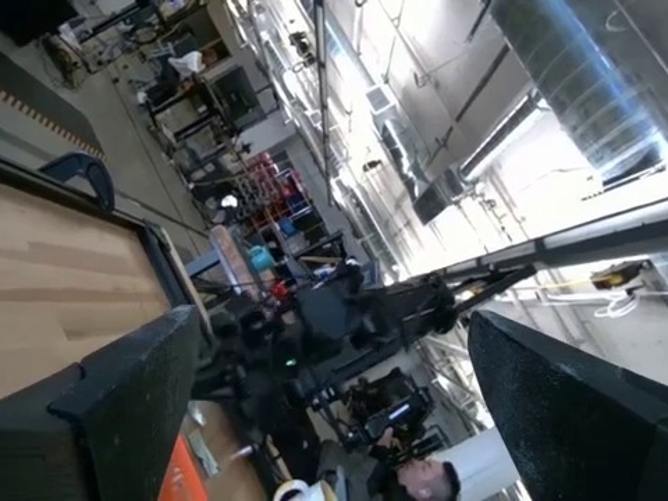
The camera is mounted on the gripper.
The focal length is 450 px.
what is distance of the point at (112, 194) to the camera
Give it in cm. roughly 64.9 cm
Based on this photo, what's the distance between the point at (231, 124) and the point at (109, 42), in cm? roughly 146.2 cm
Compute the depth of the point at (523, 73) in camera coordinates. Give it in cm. roughly 281.1 cm
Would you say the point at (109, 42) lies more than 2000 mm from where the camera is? yes
